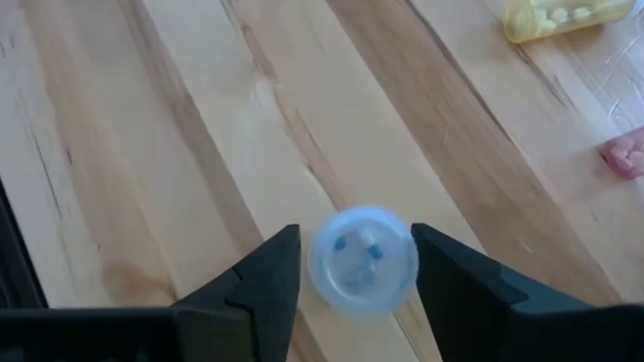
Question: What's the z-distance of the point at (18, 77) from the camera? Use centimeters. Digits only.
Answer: 17.1

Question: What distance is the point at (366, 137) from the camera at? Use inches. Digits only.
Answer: 6.6

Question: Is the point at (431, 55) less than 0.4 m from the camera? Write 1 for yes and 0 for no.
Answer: 1

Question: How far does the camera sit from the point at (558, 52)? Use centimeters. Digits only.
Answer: 18.2

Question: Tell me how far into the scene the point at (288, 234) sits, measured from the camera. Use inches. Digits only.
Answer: 3.8

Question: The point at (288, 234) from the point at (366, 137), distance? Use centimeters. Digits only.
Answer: 8.7

